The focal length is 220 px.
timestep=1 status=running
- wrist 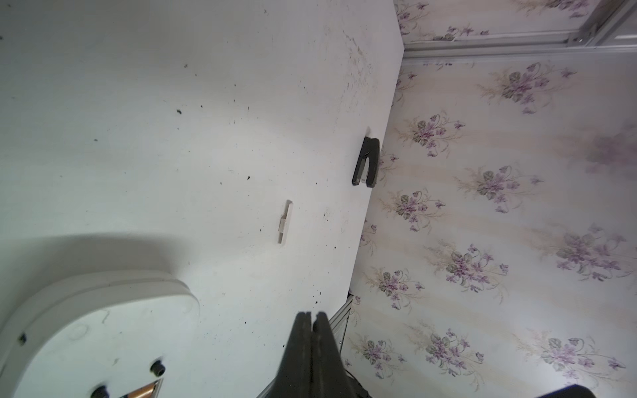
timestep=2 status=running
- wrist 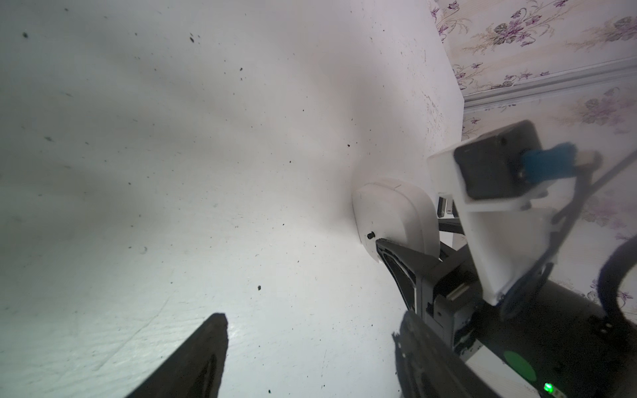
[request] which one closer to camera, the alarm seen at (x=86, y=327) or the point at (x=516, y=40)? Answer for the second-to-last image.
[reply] Closer: the alarm seen at (x=86, y=327)
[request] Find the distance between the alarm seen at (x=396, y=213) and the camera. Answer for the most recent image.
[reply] Estimated at 19.7 centimetres.
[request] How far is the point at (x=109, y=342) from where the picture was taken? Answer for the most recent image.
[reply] Approximately 11.7 centimetres.
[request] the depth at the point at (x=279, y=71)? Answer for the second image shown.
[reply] It's 18.7 centimetres away.
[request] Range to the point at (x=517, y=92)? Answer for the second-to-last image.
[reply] Maybe 57.0 centimetres.
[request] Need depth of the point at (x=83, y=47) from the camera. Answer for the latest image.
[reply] Looks like 10.6 centimetres.
